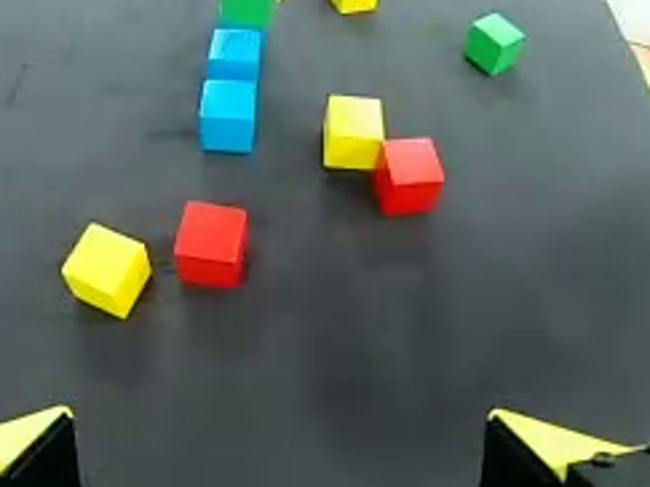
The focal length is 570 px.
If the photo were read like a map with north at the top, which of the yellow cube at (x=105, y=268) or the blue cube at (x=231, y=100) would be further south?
the yellow cube
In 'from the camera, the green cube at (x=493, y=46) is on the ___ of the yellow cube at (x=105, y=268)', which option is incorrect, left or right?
left
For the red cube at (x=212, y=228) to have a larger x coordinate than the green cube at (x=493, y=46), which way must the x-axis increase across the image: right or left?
left
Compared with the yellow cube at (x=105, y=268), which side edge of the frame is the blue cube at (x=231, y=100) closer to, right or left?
right
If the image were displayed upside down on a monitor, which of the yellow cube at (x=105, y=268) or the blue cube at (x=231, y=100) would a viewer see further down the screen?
the blue cube
